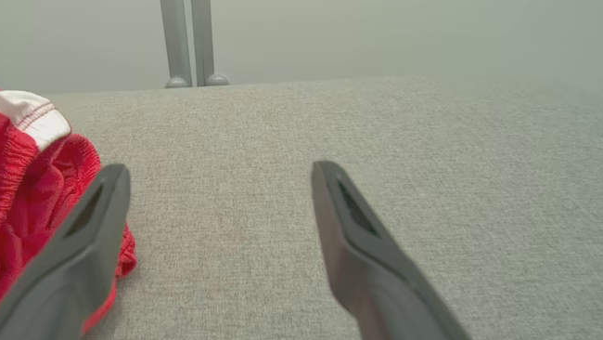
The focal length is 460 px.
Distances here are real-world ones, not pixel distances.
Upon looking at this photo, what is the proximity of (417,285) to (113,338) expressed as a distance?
0.559 ft

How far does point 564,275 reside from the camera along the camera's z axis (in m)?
0.264

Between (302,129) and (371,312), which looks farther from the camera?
(302,129)

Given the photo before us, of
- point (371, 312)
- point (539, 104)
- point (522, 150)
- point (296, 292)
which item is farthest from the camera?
point (539, 104)

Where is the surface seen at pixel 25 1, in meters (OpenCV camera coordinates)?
(-0.424, -0.262, 0.625)

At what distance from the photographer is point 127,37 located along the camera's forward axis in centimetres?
69.1

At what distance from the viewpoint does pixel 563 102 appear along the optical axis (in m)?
0.447

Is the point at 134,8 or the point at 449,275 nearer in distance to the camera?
the point at 449,275

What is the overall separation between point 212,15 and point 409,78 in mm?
368

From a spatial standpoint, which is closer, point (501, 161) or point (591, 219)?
point (591, 219)

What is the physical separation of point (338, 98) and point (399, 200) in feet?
0.495

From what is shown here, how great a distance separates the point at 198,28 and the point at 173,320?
0.591m

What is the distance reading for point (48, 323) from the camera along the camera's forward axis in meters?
0.064

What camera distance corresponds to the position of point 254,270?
0.242 m

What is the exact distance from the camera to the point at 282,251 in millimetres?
255

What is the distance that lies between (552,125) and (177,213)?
1.000ft

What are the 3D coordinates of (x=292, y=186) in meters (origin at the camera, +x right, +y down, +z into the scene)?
(-0.006, 0.011, 0.303)

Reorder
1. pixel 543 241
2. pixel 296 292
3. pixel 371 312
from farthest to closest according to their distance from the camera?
pixel 543 241 → pixel 296 292 → pixel 371 312

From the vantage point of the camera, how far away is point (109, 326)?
0.206m

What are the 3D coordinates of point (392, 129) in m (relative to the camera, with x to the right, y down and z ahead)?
(0.069, -0.032, 0.377)

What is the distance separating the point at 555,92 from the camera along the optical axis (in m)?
0.466

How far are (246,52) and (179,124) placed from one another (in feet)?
1.358

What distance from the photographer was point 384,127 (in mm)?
379
